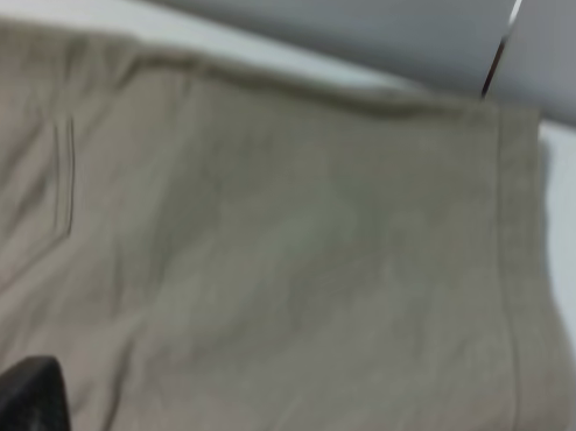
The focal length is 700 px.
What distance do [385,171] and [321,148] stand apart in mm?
39

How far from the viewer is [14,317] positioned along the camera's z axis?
0.33 metres

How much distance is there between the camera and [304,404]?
0.32m

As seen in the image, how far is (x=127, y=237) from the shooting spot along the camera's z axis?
36.2 cm

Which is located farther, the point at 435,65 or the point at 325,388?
the point at 435,65

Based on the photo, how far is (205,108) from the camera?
1.340 feet

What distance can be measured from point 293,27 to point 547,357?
0.24 m

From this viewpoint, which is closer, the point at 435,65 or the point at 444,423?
the point at 444,423

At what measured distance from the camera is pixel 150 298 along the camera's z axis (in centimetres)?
34.5

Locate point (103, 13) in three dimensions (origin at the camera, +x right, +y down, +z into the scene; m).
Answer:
(-0.115, -0.126, 0.446)

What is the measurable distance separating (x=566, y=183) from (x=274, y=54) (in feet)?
0.61

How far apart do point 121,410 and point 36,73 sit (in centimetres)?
19.7

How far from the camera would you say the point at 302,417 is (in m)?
0.32

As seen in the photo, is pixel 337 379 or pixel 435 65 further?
pixel 435 65

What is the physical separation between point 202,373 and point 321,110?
170 mm

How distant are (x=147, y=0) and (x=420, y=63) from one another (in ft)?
0.59

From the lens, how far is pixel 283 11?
42.3 centimetres

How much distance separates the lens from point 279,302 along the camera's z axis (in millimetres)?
346

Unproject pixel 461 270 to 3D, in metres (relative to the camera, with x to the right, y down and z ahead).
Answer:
(0.089, 0.028, 0.358)

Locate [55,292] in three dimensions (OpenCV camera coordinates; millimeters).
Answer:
(-112, 37, 345)

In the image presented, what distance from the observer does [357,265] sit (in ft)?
1.17
